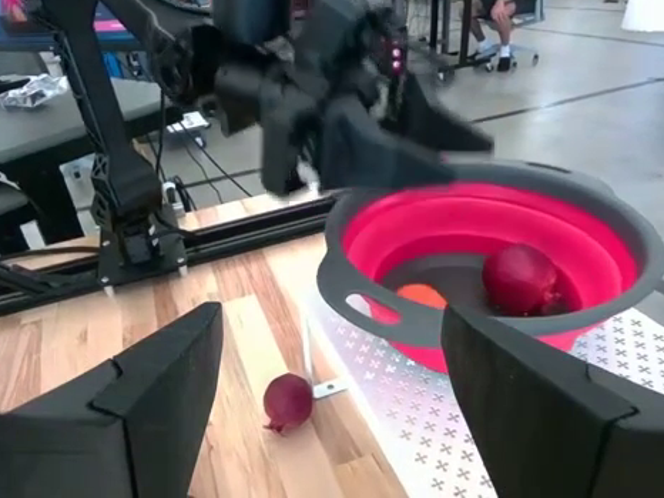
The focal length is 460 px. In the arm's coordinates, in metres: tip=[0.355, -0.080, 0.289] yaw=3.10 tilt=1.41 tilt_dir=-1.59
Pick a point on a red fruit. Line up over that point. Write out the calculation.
Red fruit: at (287, 395)
Going straight down, the gripper lands: below the image
Offset right in the image ≈ -0.041 m
Offset up in the image ≈ 0.212 m
Image right, in the arm's axes = (cos(yaw), sin(yaw)) = (cos(3.10), sin(3.10)) = (-0.999, 0.042)
Image up, in the arm's axes = (-sin(yaw), cos(yaw)) = (-0.042, -0.999)
Move = offset right × image right + offset up × image up = -0.041 × (-0.999, 0.042) + 0.212 × (-0.042, -0.999) = (0.032, -0.214) m
New position = tip + move = (0.355, -0.080) + (0.032, -0.214) = (0.387, -0.294) m
Length of the move = √(0.032² + (-0.214)²) = 0.216 m
Lined up to begin with (within 0.02 m)? 0.216 ≥ 0.02, so no
